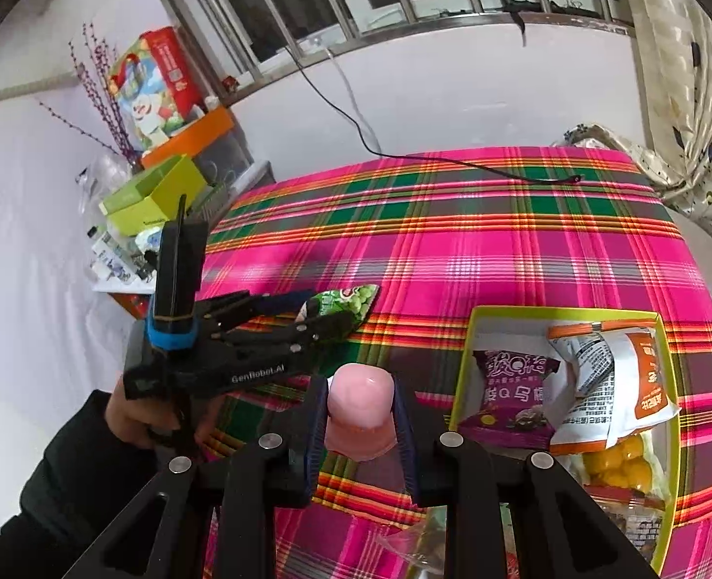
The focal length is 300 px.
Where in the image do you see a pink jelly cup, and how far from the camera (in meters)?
(358, 411), 0.112 meters

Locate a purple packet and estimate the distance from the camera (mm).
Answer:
(510, 392), 147 mm

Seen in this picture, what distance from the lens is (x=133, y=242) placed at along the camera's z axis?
63.5 cm

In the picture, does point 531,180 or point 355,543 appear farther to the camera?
point 531,180

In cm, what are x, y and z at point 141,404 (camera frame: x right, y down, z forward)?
(-14.8, 7.7, 15.8)

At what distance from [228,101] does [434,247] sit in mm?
757

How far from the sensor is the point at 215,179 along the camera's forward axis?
2.276ft

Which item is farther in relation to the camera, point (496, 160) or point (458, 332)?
point (496, 160)

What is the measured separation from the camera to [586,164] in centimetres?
30.6

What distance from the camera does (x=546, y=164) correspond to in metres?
0.331

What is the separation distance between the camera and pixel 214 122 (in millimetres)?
643

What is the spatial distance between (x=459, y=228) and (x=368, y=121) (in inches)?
18.53

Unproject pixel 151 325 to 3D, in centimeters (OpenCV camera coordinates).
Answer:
(-12.7, 2.1, 15.5)

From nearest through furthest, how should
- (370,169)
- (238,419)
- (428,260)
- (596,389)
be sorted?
(596,389), (238,419), (428,260), (370,169)

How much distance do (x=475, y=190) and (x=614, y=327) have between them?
24.3 cm

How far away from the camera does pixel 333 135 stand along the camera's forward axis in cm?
69.1

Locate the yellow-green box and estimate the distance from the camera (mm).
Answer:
[465, 363], 176 mm

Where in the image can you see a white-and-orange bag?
[609, 383]

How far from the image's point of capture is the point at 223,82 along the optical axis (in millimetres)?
661

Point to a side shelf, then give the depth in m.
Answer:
[113, 284], 0.722 m

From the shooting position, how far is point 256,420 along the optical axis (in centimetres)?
23.9

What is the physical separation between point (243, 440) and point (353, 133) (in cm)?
68.3
